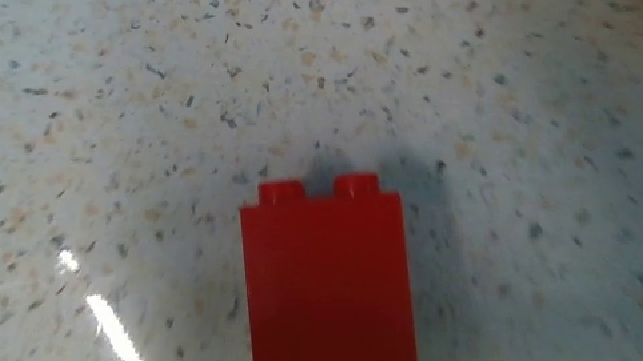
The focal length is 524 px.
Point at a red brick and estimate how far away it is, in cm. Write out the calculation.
Position in the image: (331, 288)
Endpoints: (248, 293), (408, 279)
Apparent size = √((408 - 248)² + (293 - 279)²) = 161 px
True size ≈ 3.2 cm
Depth = focal length × true size / apparent size = 524 × 3.2 / 161 = 10.4 cm
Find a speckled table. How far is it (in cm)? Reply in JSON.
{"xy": [43, 69], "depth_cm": 14.4}
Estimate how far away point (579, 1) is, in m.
0.129
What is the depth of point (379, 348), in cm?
10.1
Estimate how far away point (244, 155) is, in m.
0.136
